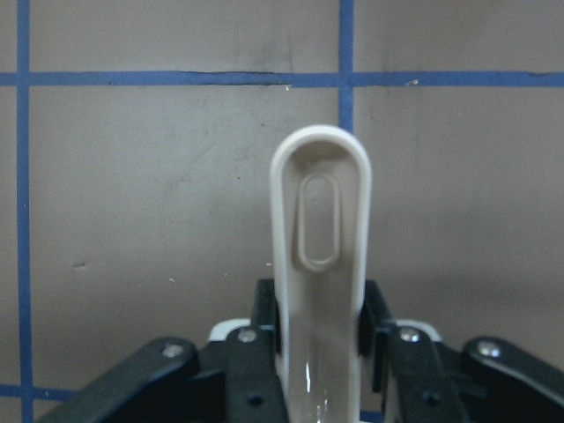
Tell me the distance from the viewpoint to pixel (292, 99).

About 28.6 cm.

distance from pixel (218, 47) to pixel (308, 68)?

I get 6.6 cm.

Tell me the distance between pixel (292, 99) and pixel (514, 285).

My estimate is 19.9 cm.

